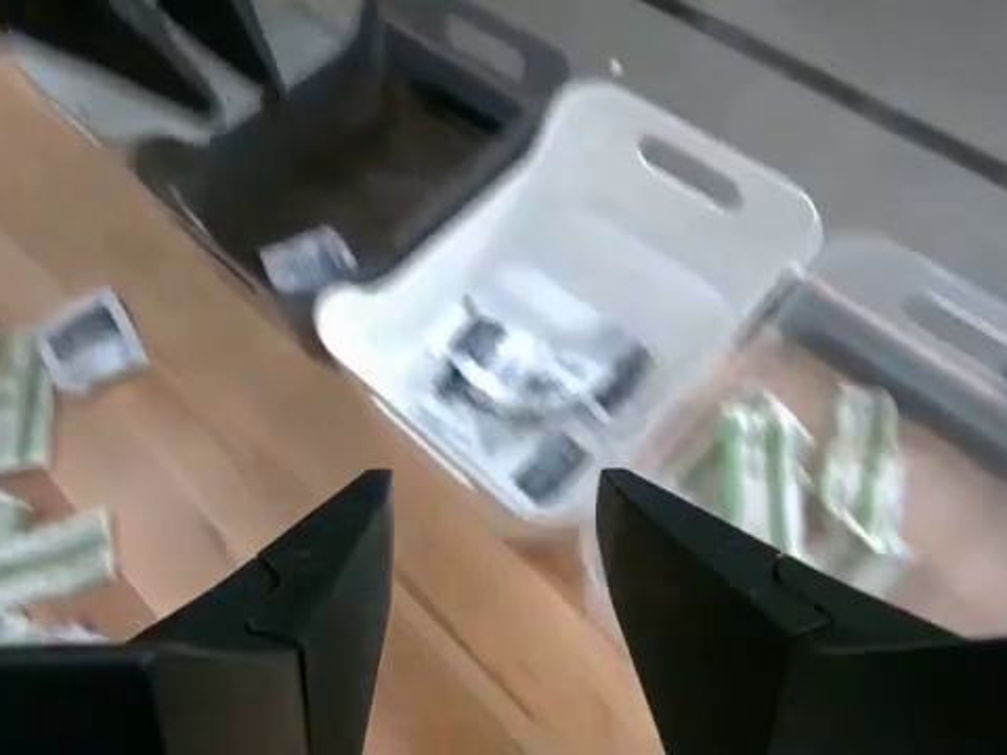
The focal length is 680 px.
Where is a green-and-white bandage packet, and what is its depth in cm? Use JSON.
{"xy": [863, 472], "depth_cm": 30.5}
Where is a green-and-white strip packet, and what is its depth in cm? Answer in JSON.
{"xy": [47, 563], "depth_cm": 31.5}
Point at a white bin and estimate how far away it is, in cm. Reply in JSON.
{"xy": [640, 229], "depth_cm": 37.1}
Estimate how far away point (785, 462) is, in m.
0.30
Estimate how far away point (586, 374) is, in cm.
33.0
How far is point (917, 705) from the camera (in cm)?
4.5
